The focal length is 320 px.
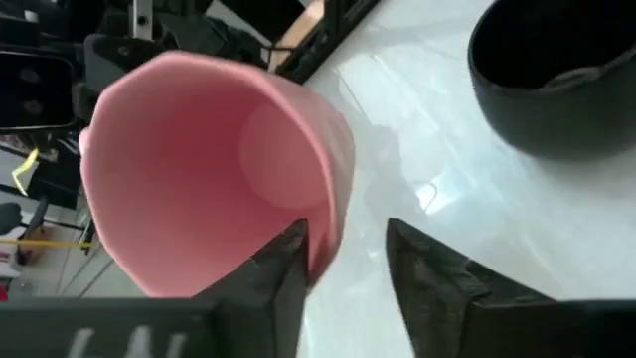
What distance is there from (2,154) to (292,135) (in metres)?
5.17

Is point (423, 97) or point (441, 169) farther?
point (423, 97)

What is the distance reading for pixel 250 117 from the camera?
0.17m

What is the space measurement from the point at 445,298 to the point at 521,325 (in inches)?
0.87

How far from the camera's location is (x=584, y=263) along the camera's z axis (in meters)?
0.21

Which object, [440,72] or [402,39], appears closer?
[440,72]

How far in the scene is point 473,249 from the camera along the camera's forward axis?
0.846 feet

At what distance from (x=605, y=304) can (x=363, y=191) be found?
1.062 feet

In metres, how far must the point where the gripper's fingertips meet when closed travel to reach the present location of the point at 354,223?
0.24

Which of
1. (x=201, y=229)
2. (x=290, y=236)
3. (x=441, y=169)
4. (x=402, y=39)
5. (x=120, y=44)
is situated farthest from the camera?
(x=402, y=39)

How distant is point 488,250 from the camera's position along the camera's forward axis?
0.820 feet

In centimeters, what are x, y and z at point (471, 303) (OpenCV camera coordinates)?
(2.8, 2.2, 5.9)

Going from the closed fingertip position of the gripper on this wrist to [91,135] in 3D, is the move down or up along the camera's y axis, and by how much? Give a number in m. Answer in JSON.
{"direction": "up", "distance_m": 0.036}

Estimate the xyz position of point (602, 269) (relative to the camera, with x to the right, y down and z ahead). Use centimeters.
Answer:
(17.8, 5.6, 20.1)

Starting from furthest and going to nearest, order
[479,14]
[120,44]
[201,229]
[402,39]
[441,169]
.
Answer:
[402,39] → [479,14] → [441,169] → [120,44] → [201,229]

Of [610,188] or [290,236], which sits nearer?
[290,236]

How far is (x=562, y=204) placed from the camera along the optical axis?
22.8 cm

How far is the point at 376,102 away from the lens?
394 mm

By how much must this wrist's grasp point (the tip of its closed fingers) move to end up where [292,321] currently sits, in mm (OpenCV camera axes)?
(-17, 14, -34)

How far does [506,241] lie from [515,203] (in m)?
0.03

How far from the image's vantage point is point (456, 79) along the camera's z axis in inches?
12.89

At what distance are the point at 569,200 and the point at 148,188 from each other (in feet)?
0.88

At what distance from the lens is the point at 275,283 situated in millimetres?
63

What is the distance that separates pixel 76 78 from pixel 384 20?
377 mm

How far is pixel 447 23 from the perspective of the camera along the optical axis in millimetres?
362

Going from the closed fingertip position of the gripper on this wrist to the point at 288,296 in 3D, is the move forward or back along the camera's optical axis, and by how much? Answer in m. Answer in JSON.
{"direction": "back", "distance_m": 0.040}

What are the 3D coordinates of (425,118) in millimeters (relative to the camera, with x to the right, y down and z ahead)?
(110, -66, 336)
